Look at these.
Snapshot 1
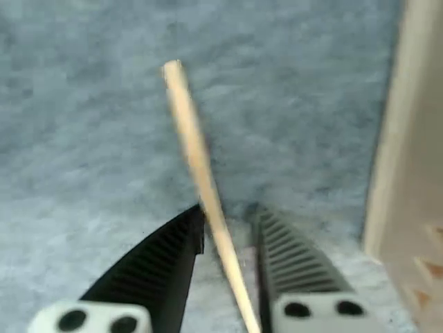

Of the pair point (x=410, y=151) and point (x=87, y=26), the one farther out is point (x=410, y=151).
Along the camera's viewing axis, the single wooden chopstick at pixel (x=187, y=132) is 92 mm out.
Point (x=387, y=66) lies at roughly 84 mm from the camera.
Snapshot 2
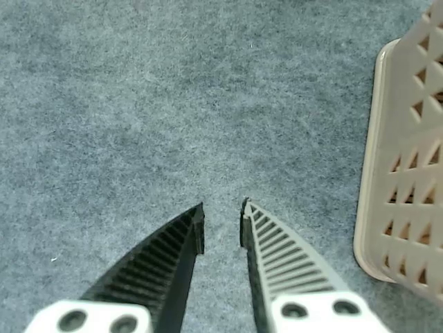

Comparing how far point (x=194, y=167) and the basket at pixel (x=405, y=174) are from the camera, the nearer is the basket at pixel (x=405, y=174).
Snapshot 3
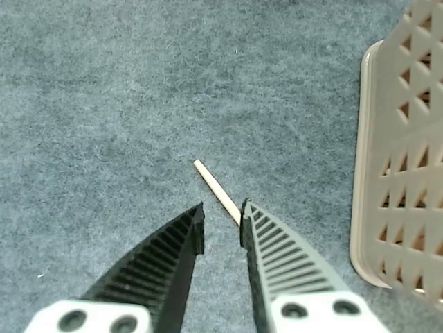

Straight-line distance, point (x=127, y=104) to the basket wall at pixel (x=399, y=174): 155 mm.
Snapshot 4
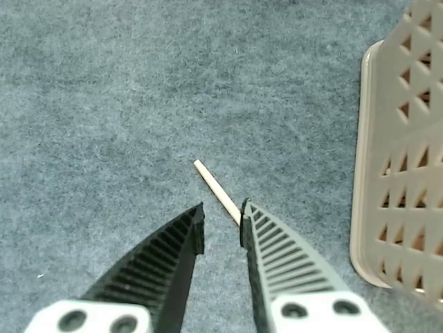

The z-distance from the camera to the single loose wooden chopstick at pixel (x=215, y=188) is 184 mm.
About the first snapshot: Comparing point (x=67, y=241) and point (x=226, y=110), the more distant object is point (x=67, y=241).
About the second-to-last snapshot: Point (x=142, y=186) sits 190 mm from the camera.
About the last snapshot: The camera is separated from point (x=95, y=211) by 190 mm.
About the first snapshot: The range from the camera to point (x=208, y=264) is 133 mm.
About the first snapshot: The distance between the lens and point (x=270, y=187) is 108 mm.
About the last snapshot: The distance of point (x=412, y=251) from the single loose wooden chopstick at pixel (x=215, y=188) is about 102 mm.
